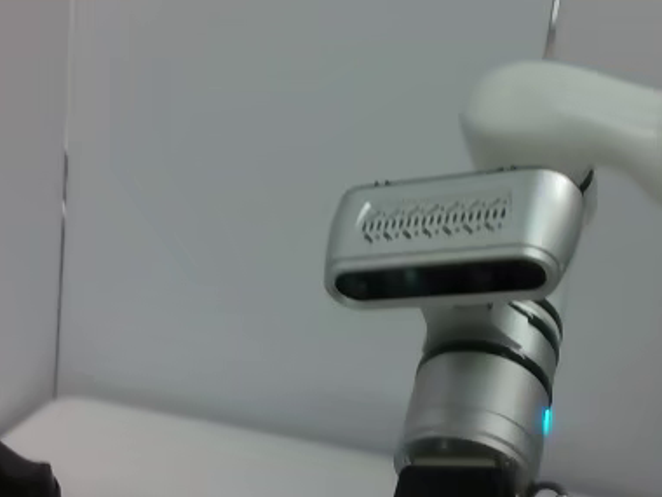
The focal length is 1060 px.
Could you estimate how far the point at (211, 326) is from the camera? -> By my estimate, the point at (211, 326) is 91.5 centimeters from the camera.
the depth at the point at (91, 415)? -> The camera depth at the point at (91, 415) is 90.2 centimeters.
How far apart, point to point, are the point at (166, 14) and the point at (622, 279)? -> The segment joining the point at (166, 14) and the point at (622, 279) has a length of 42.3 centimeters.
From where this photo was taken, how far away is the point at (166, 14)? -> The point at (166, 14) is at a depth of 86.4 centimeters.
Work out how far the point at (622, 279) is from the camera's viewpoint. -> Along the camera's viewing axis, the point at (622, 279) is 84.5 centimeters out.
